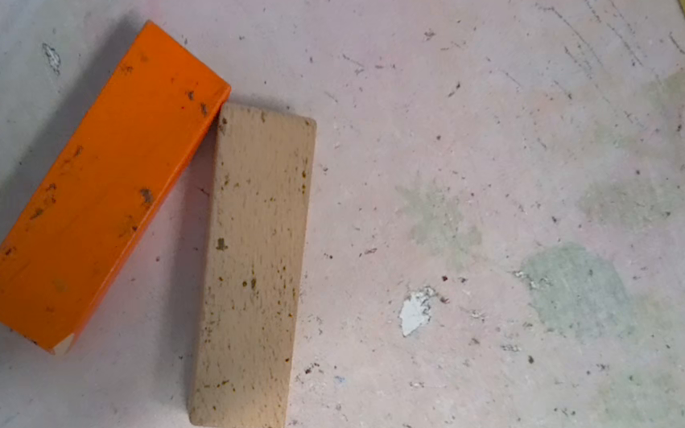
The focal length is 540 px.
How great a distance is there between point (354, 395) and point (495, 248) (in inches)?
2.70

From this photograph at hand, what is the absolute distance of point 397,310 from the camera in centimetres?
18.4

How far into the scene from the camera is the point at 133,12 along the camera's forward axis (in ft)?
0.557

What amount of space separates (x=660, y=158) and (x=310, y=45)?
0.440 feet

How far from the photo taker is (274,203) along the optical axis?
0.529 ft

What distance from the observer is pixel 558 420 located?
198 millimetres

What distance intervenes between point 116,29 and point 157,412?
0.356 ft

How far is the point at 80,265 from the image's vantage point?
0.143m

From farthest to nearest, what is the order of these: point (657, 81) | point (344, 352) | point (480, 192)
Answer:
point (657, 81) > point (480, 192) > point (344, 352)

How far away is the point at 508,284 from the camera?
0.198m

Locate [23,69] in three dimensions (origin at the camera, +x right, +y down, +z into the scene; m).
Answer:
(-0.093, -0.038, 0.158)

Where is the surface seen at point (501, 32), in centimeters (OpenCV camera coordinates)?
(5.1, -5.3, 20.7)

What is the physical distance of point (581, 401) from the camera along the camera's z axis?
0.202m

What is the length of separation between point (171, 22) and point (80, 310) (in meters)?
0.086

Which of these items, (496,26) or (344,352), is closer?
(344,352)

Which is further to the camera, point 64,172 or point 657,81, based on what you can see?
point 657,81

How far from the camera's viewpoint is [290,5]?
185mm

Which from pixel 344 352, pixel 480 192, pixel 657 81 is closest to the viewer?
pixel 344 352

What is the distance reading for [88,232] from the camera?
14.4cm

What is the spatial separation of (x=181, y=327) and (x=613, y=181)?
16.1 cm

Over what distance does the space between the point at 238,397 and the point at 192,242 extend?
0.048 metres

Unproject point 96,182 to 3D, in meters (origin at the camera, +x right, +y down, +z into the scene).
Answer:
(-0.069, -0.008, 0.147)

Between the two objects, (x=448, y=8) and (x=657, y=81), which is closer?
(x=448, y=8)
